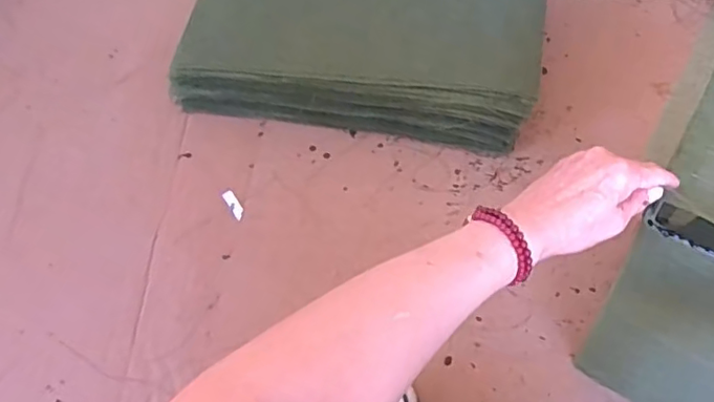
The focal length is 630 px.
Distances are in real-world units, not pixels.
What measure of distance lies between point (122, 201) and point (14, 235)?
0.167 m

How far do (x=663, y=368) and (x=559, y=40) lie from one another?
679 mm

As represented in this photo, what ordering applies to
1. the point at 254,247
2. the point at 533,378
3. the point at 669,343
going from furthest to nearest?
the point at 254,247
the point at 533,378
the point at 669,343

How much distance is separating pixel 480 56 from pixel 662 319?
536 millimetres

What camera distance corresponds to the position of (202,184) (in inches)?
42.89

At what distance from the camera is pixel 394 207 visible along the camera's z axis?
39.73 inches

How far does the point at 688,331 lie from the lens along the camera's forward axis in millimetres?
590

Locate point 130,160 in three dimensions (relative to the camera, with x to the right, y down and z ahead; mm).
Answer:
(-377, -71, 1140)

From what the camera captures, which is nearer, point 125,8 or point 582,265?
point 582,265

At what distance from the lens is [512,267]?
40.6 cm

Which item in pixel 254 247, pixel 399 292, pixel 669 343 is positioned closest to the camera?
pixel 399 292

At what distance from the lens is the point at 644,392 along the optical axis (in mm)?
722

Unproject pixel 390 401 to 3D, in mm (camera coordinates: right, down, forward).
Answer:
(20, 110, 350)

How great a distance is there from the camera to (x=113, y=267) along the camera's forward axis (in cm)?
102.7

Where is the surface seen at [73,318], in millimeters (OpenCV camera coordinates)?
(-402, 169, 990)

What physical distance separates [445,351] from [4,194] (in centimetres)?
77.2

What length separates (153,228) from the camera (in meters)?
1.057

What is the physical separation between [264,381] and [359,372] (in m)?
0.050

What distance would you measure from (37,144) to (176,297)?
41.1cm

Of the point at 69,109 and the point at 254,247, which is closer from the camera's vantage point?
the point at 254,247

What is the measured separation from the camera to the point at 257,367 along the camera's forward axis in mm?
315

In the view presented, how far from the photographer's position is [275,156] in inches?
42.94

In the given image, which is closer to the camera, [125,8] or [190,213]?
[190,213]
